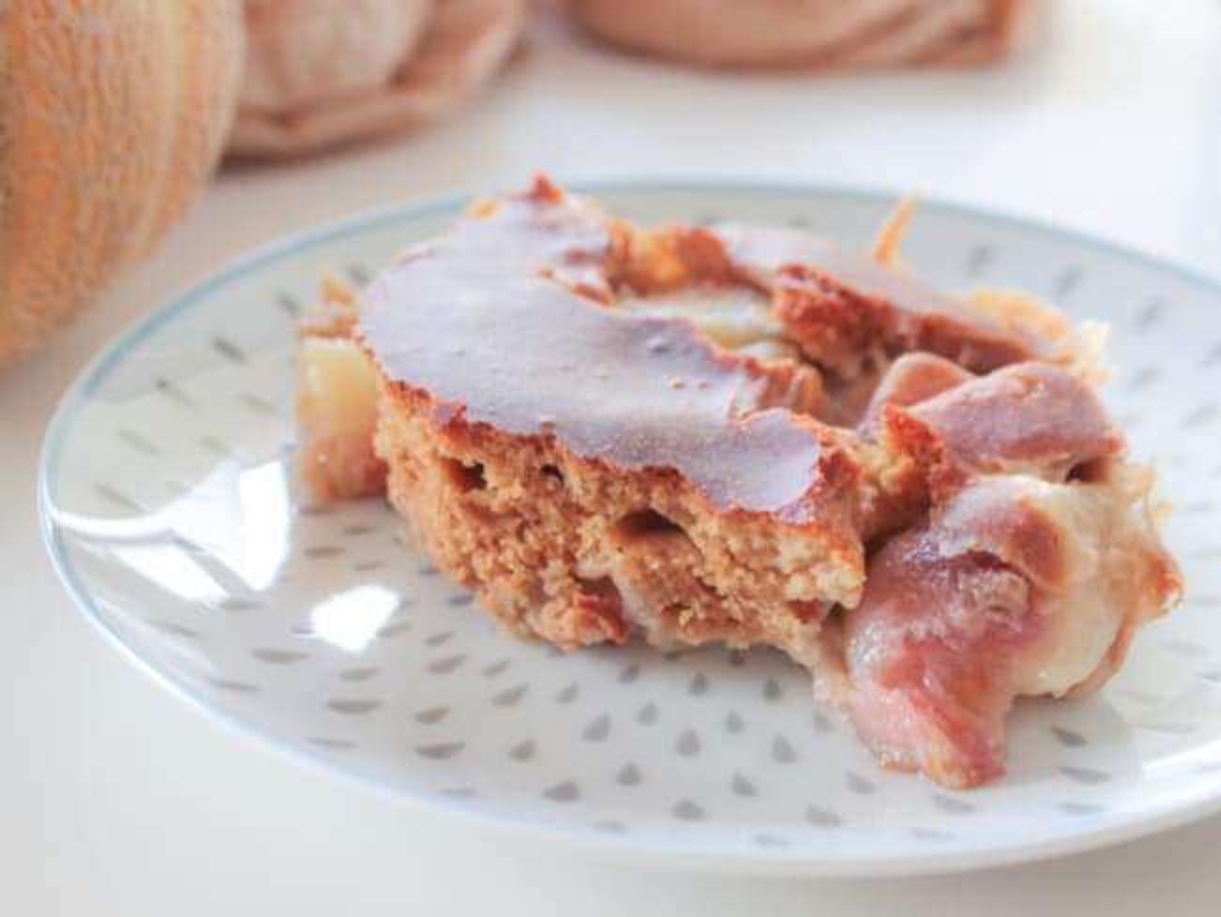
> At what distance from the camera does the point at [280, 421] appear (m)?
0.381 metres.
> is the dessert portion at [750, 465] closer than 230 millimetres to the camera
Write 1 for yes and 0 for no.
0
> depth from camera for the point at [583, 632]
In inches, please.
13.1 inches.
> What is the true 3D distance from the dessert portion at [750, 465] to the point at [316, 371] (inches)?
3.1 inches.
